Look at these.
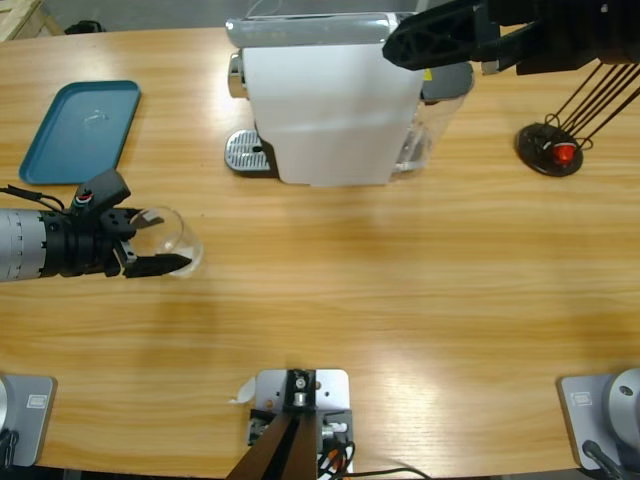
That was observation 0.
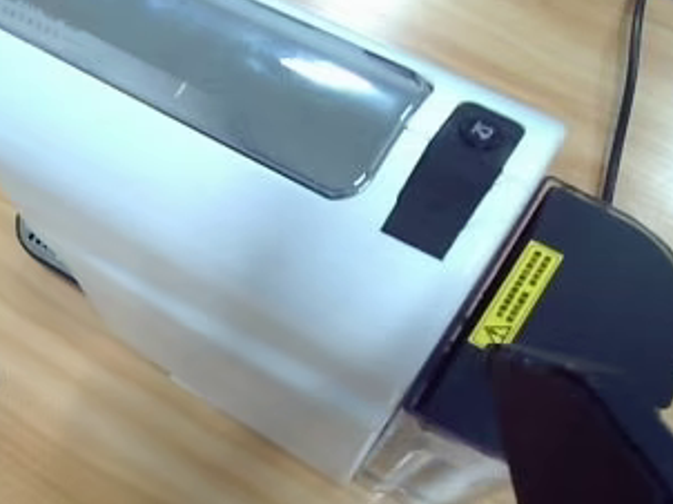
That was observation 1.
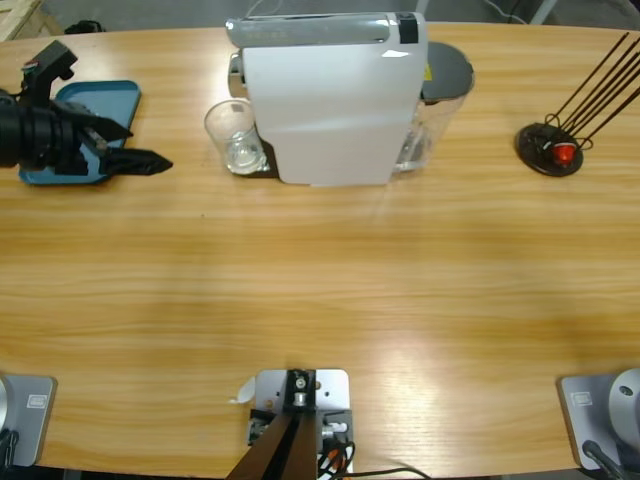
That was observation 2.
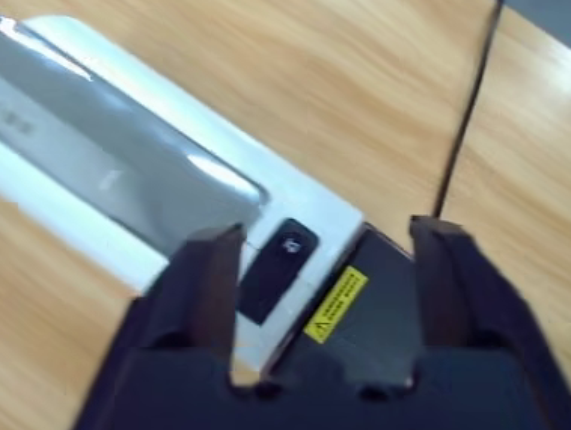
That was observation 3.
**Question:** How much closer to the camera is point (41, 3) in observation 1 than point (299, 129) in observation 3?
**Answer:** 21.7 centimeters

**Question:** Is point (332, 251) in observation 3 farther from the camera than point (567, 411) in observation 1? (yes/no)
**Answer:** yes

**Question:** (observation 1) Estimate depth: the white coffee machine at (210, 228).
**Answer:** approx. 21.2 centimeters

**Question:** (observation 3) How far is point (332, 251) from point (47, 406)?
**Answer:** approx. 33.8 centimeters

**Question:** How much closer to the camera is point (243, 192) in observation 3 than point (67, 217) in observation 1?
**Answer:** 4.8 centimeters

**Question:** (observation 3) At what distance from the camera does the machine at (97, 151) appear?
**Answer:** approx. 20.9 centimeters

